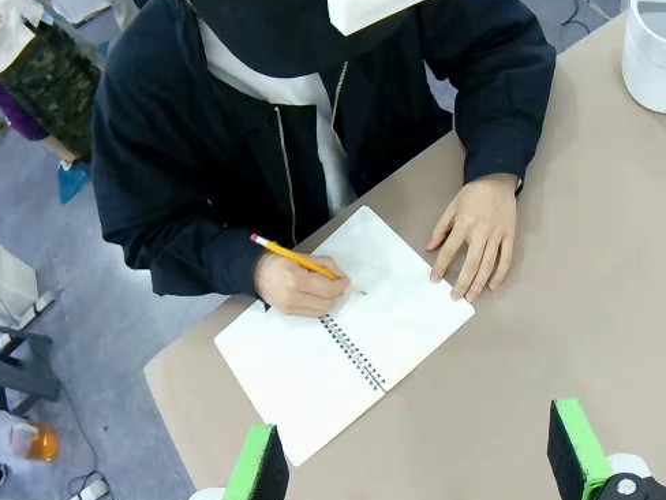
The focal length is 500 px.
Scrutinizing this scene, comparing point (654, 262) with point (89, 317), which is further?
point (89, 317)

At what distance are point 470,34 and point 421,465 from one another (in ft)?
1.71

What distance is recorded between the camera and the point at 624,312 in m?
0.49

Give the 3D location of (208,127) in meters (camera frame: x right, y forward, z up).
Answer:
(-0.152, 0.575, 0.148)

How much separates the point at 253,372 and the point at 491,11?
55.4 centimetres

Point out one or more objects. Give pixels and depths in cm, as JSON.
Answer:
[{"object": "smooth tan worktop", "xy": [590, 283], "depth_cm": 51.5}]

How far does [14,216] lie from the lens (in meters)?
2.42

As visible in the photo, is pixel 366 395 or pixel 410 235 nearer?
pixel 366 395

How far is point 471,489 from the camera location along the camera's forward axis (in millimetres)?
469

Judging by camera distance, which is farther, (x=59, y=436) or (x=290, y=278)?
(x=59, y=436)

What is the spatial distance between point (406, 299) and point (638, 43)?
45.1cm

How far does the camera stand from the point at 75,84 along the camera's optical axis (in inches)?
63.76

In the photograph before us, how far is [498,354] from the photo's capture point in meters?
0.52

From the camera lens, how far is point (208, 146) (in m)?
0.60

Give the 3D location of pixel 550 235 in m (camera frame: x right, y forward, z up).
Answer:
(0.260, 0.553, 0.019)

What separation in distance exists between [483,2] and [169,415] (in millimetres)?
685

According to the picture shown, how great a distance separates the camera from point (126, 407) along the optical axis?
1.65m

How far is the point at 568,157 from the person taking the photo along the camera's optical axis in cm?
58.5
